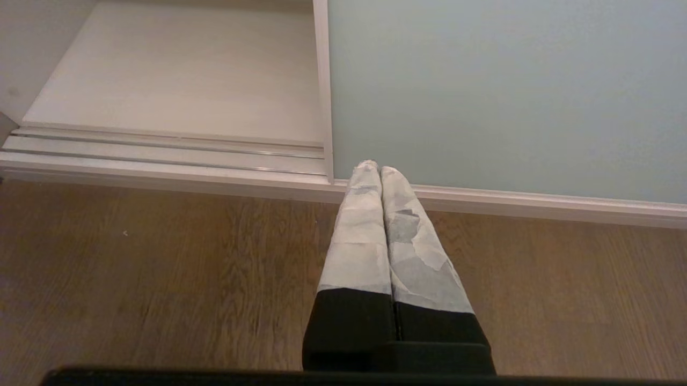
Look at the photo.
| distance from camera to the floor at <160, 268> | 71.0 centimetres. |
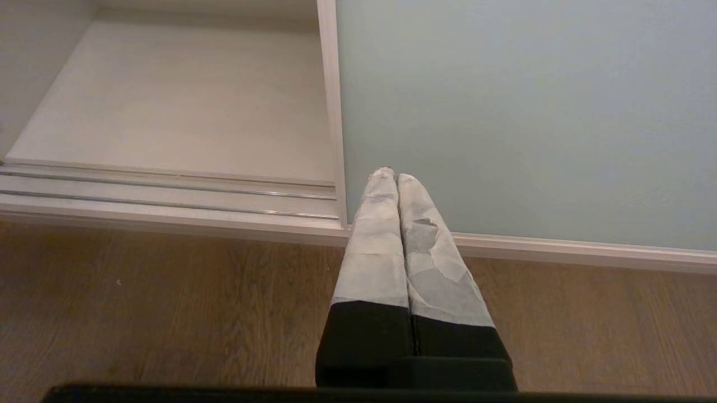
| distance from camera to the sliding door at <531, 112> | 38.7 centimetres. |
